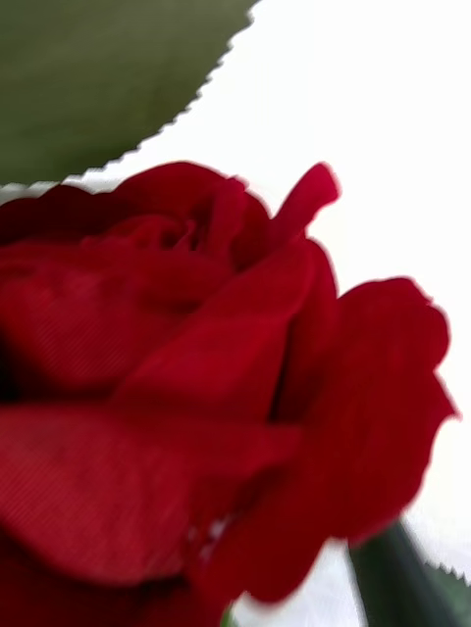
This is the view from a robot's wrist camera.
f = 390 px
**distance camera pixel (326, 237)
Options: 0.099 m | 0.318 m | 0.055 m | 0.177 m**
0.099 m

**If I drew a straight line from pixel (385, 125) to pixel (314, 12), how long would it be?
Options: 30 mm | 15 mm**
30 mm

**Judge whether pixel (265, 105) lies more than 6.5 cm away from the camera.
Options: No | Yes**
Yes

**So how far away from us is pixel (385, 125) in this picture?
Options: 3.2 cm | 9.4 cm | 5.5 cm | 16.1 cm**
9.4 cm

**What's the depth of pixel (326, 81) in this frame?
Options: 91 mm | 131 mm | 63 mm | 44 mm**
91 mm

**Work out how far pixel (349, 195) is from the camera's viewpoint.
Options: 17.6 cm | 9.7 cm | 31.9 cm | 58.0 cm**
9.7 cm

